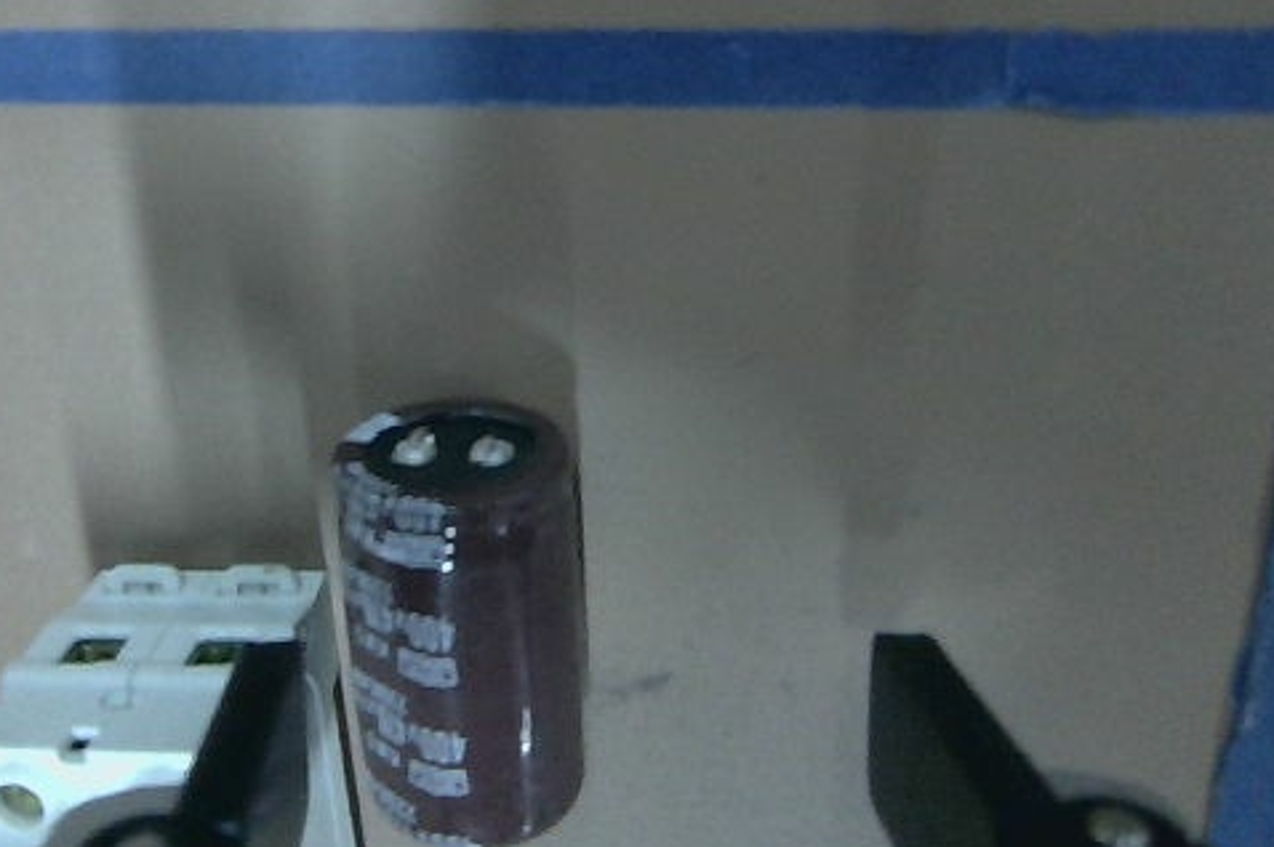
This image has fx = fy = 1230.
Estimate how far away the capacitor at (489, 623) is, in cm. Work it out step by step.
True size ≈ 3.5 cm
Edges: (338, 633), (585, 618)
Apparent size = sqrt((585 - 338)^2 + (633 - 618)^2) = 247 px
Depth = focal length * true size / apparent size = 1230 * 3.5 / 247 = 17.4 cm
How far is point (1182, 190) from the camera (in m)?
0.156
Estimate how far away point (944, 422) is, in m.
0.170
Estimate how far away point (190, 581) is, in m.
0.189
